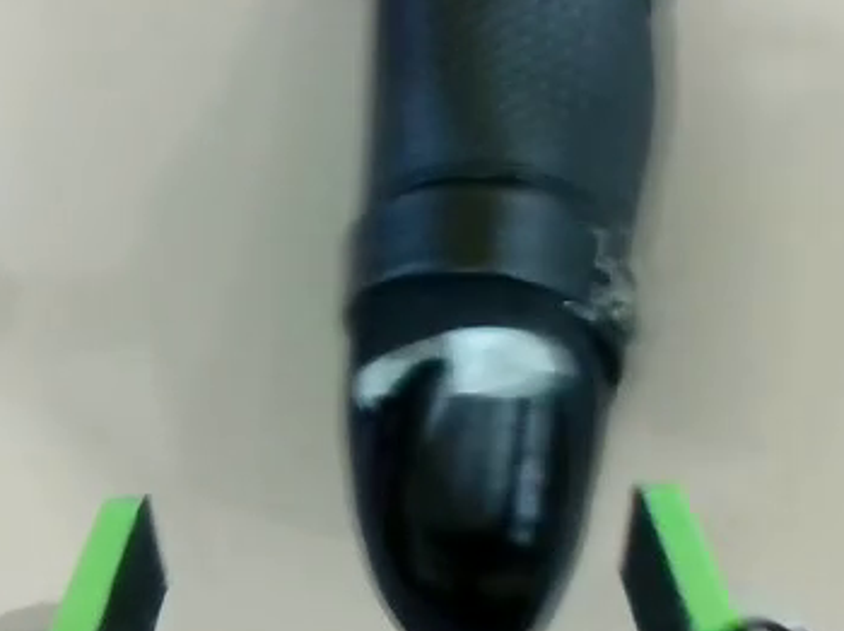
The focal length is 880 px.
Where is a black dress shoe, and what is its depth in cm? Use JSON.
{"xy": [490, 285], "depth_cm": 20.0}
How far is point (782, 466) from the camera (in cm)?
29.2
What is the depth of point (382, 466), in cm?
20.9
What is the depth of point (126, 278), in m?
0.317
